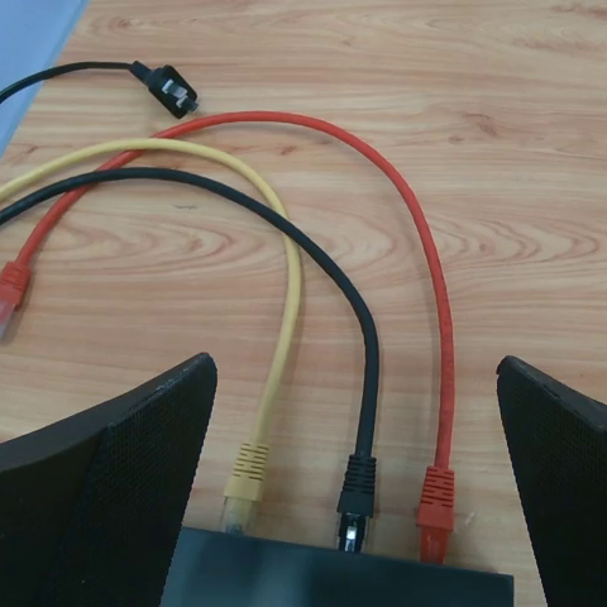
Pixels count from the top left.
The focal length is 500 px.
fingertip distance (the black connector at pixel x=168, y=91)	22.5 cm
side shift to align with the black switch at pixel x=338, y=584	Left: 0.5 cm
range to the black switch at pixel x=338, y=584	16.0 cm
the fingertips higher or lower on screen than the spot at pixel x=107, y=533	Higher
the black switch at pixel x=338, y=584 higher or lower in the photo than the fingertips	Lower
